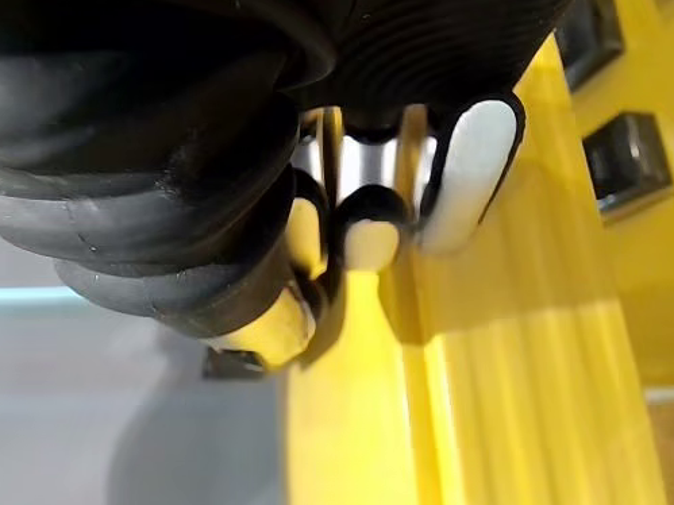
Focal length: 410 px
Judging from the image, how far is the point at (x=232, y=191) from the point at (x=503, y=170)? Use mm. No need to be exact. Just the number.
77
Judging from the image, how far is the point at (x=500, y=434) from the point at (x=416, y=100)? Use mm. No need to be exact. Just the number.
95
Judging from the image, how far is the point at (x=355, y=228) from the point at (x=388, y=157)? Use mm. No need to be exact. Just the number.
22
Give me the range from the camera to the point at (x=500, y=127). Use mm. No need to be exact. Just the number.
96
